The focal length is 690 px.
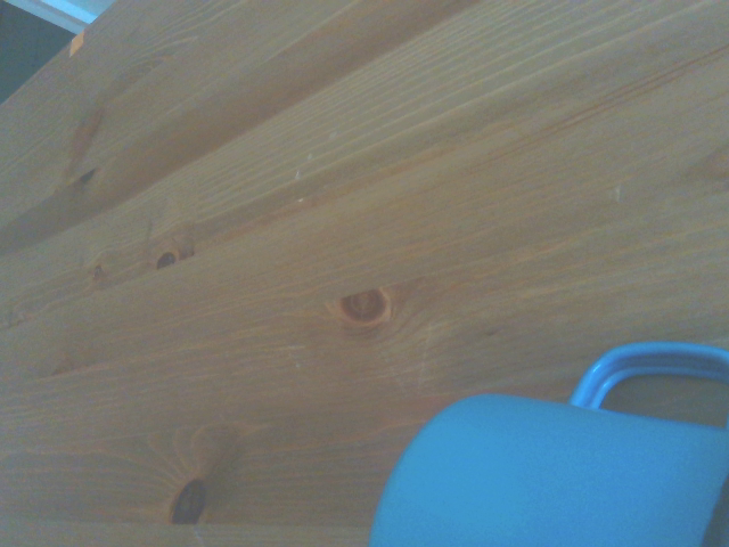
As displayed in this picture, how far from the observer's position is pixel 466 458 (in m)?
0.159

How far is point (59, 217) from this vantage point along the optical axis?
1.523ft

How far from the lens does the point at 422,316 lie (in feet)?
0.842

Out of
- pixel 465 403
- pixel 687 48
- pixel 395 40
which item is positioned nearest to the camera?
pixel 465 403

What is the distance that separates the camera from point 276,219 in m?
0.323

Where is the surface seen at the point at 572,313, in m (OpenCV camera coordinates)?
(0.065, 0.013, 0.218)

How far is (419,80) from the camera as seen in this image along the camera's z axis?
11.19 inches

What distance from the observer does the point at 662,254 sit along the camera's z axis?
0.204 metres

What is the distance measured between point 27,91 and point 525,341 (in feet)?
1.600

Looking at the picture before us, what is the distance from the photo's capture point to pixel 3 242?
0.514 metres

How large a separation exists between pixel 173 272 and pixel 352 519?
17.0 centimetres

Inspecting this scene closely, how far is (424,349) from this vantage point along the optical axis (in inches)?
9.95

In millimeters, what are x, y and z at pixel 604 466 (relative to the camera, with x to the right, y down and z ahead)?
(49, 39, 142)

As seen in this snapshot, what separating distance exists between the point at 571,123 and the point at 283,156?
145mm

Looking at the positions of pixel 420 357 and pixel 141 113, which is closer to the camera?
pixel 420 357

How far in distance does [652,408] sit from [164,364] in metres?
0.240
